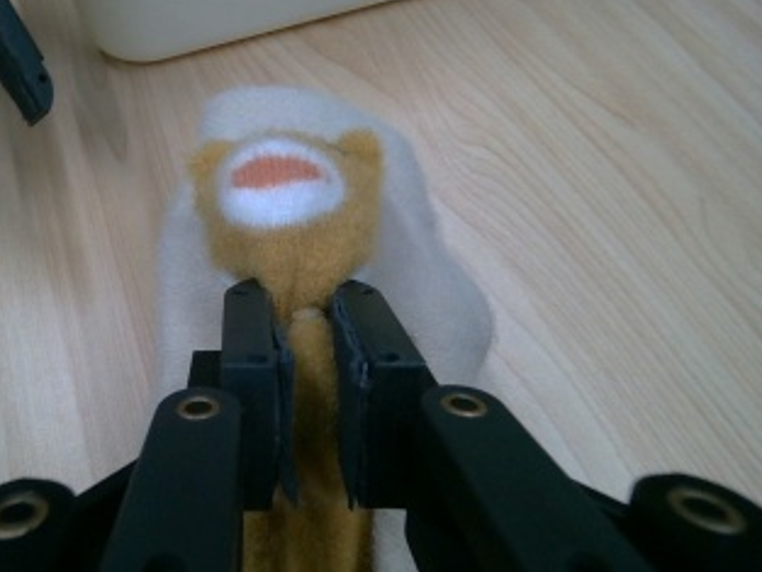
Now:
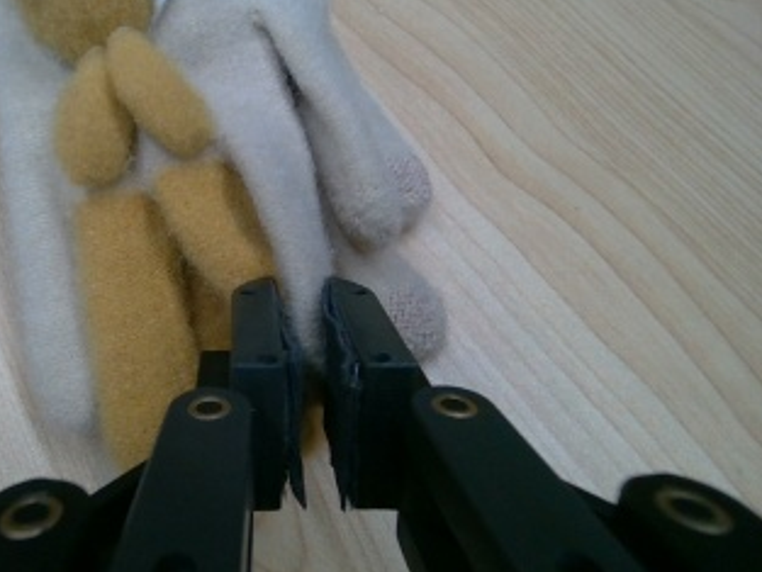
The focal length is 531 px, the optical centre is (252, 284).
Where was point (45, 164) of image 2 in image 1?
hidden
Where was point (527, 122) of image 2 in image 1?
[612, 466]
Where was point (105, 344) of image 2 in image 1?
out of view
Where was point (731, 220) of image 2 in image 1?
out of view
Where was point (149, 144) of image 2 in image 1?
hidden
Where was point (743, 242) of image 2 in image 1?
out of view
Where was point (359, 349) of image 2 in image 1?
on the gripper
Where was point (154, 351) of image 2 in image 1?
out of view
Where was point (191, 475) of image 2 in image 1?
on the gripper
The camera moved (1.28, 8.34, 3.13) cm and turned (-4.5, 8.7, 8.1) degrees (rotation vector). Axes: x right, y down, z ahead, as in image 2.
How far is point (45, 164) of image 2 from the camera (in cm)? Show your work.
In image 1: hidden, so can't triangulate
Depth by eye ~ 13.6 cm
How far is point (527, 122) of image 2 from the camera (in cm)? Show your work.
In image 1: (612, 466)
Lens distortion: small
With the camera's turn undone = (612, 466) rotated by (4.5, -8.7, -8.1) degrees = (516, 366)
Parallax in y = 366 - 122 = 244 px
Pixels from centre = 366 - 284 = 82 px
Depth = (focal length * move down - pixels from centre * move ahead) / parallax = (531 * 8.34 - 82 * 3.13) / 244 = (4428.54 - 256.66) / 244 = 4171.88 / 244 = 17.1 cm
